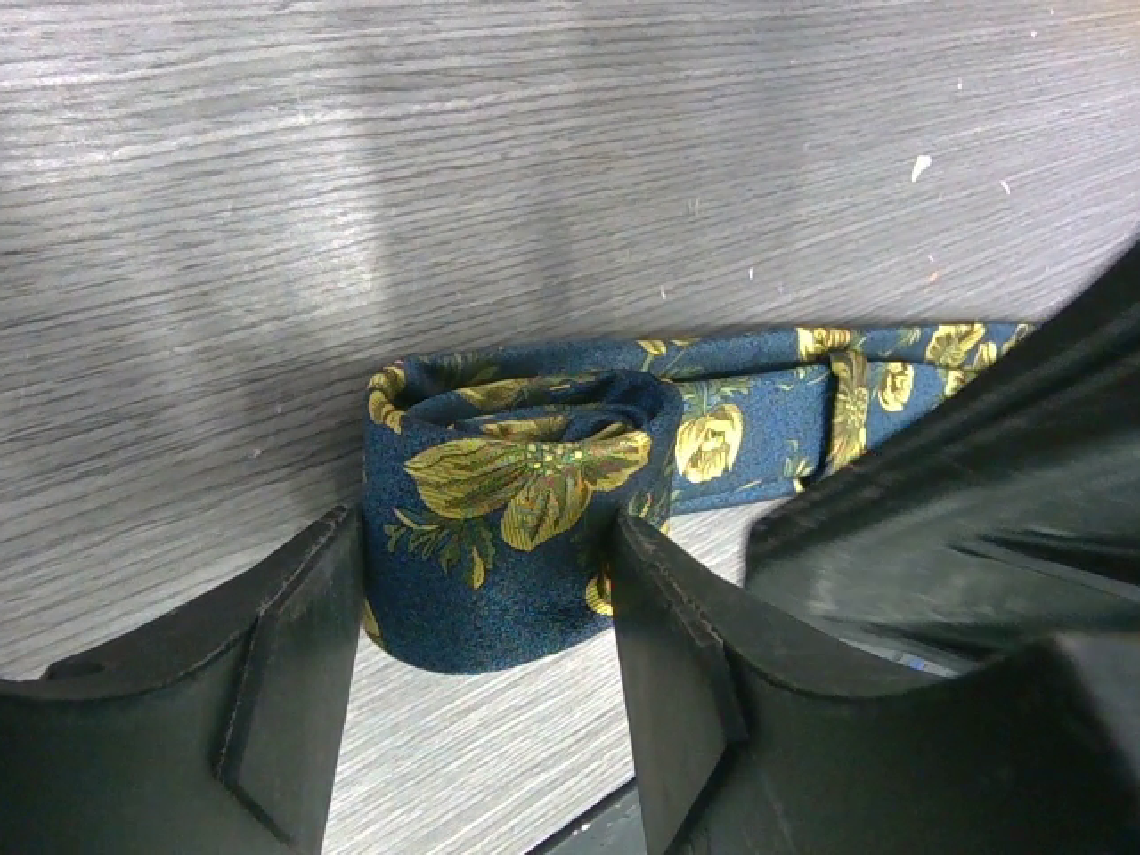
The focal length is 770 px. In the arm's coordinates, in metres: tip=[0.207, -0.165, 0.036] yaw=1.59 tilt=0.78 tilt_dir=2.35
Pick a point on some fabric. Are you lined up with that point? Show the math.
Fabric: pixel (537, 437)
Going straight down, the gripper lands at: (483, 524)
Gap right in the picture ≈ 0.004 m
Gap up in the picture ≈ 0.021 m
Picture right, in the arm's axes = (cos(yaw), sin(yaw)) = (cos(1.59), sin(1.59)) = (-0.019, 1.000)
Picture up, in the arm's axes = (-sin(yaw), cos(yaw)) = (-1.000, -0.019)
Move = gap right × picture right + gap up × picture up = 0.004 × (-0.019, 1.000) + 0.021 × (-1.000, -0.019) = (-0.021, 0.004) m
Goal = tip + move = (0.207, -0.165) + (-0.021, 0.004) = (0.186, -0.161) m
Length of the move = √((-0.021)² + 0.004²) = 0.021 m
Lined up (within 0.02 m)? 0.021 ≥ 0.02, so no
